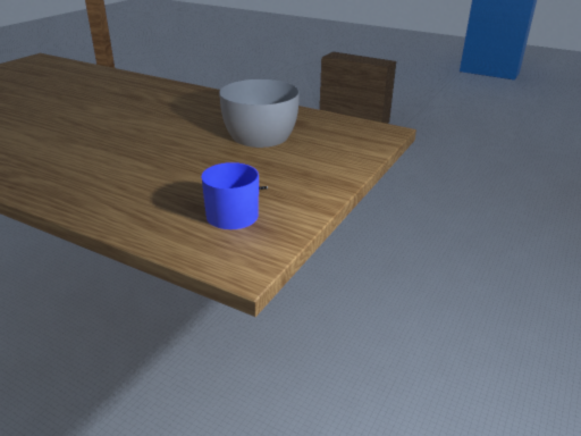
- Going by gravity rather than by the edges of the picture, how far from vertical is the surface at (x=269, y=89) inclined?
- Approx. 2 degrees.
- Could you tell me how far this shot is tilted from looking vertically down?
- Approx. 58 degrees.
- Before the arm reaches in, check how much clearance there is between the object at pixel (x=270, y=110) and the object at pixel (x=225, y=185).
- Approx. 0.208 m.
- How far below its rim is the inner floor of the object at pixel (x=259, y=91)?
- Approx. 0.098 m.
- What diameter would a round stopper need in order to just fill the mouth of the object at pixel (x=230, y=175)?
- Approx. 0.087 m.
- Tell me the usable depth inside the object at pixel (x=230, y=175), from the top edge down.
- Approx. 0.071 m.
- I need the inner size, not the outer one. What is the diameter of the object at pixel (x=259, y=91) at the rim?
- Approx. 0.164 m.
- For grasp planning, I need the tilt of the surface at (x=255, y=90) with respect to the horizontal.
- Approx. 87 degrees.
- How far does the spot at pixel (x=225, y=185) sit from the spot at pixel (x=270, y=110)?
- Approx. 0.232 m.
